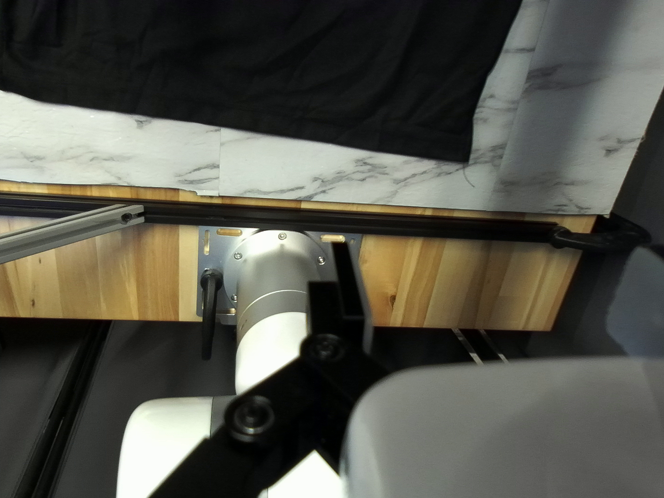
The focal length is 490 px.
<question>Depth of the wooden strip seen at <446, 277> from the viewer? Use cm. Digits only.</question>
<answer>62.2</answer>
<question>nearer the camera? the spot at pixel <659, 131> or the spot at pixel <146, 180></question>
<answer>spot at pixel <146, 180></answer>
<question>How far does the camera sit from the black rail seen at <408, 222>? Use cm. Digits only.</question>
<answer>56.7</answer>
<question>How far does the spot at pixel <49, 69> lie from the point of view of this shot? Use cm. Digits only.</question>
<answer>42.5</answer>
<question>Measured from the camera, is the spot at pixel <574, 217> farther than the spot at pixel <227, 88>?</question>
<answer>yes</answer>
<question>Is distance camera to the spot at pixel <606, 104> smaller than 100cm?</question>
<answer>yes</answer>
